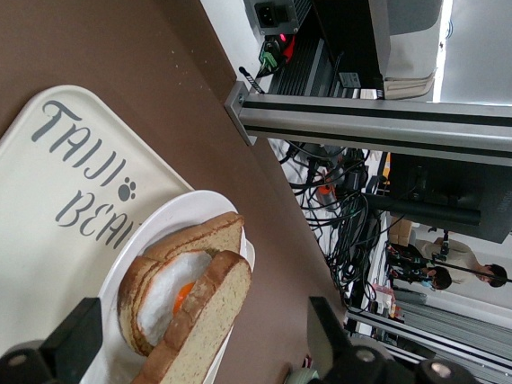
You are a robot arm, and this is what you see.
depth of the fried egg = 30.0 centimetres
Gripper-view vertical move to the plate seen at (118,363) = Down
the plate seen at (118,363) range from camera = 30.2 centimetres
